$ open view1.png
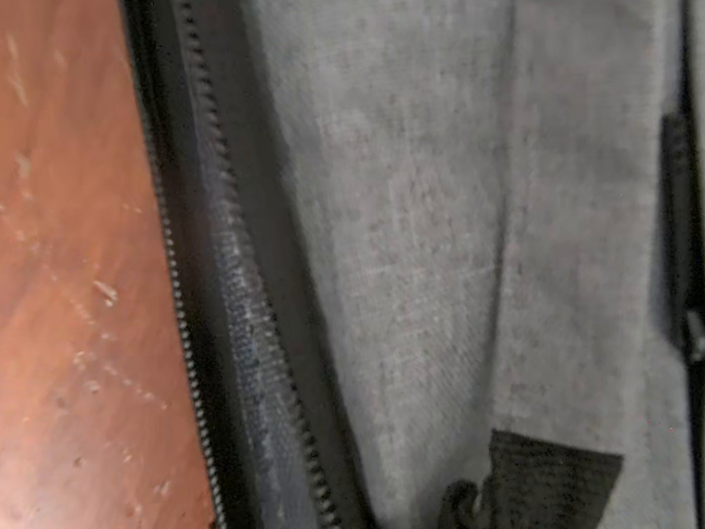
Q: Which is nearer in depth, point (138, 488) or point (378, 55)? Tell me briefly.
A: Between point (138, 488) and point (378, 55), the one closer to the camera is point (378, 55).
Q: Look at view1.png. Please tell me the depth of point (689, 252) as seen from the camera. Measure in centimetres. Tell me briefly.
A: Looking through the camera, point (689, 252) is about 10.6 cm away.
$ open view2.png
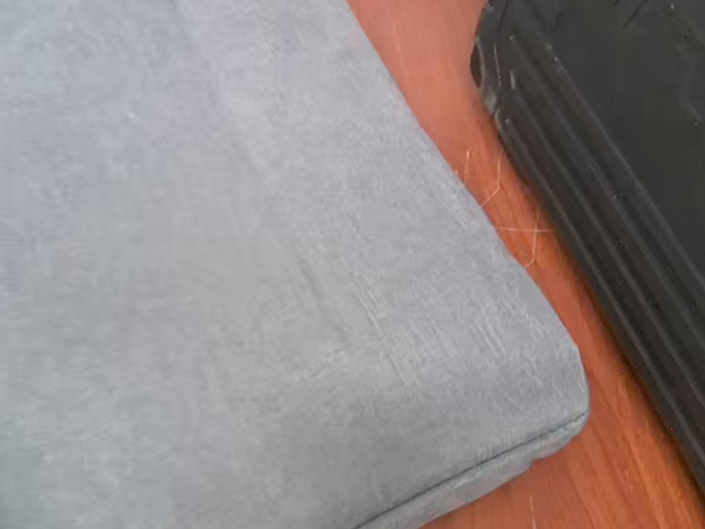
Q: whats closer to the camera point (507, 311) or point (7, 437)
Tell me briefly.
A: Of point (7, 437) and point (507, 311), the one nearer the lens is point (7, 437).
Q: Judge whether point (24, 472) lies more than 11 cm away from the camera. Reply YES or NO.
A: YES.
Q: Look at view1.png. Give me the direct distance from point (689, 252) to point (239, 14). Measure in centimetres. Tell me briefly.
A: The direct distance between point (689, 252) and point (239, 14) works out to 8.4 cm.
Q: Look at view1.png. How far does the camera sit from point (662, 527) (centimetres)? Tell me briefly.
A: Relative to the camera, point (662, 527) sits at a depth of 10.7 cm.
